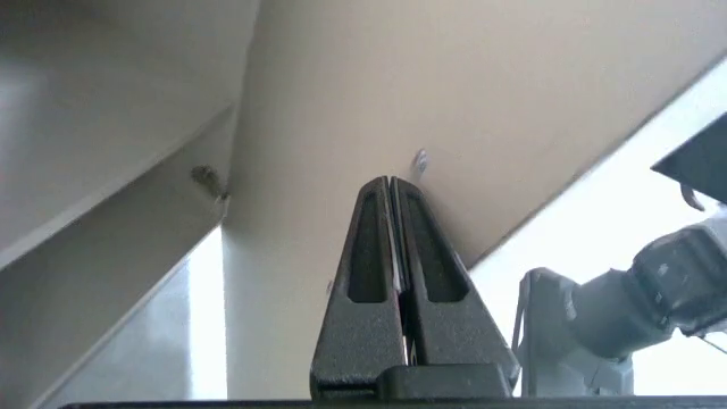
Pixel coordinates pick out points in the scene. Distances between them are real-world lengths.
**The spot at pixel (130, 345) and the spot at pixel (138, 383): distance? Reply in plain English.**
Roughly 2.5 in in a straight line.

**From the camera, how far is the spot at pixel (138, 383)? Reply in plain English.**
Estimated at 23.8 in.

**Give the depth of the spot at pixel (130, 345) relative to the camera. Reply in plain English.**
About 24.7 in from the camera.

